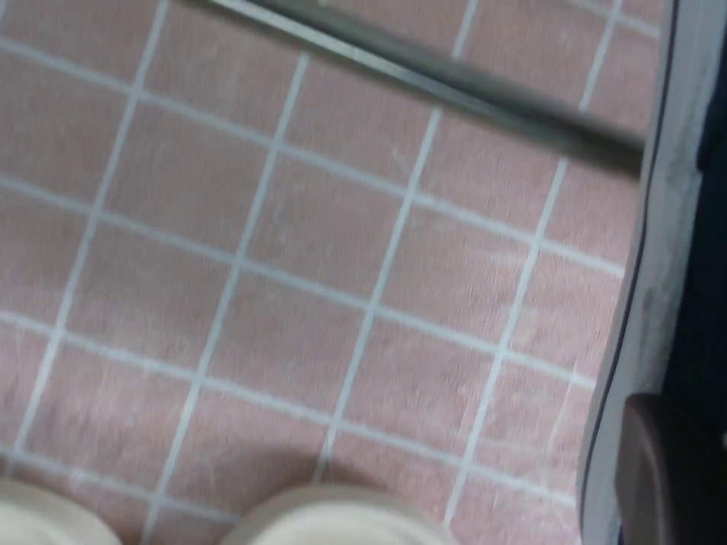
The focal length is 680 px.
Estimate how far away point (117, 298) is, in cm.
23.3
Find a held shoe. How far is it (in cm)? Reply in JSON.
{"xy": [329, 523], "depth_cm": 22.1}
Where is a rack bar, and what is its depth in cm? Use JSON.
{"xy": [435, 83], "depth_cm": 24.0}
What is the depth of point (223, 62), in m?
0.233
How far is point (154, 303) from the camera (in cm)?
23.4
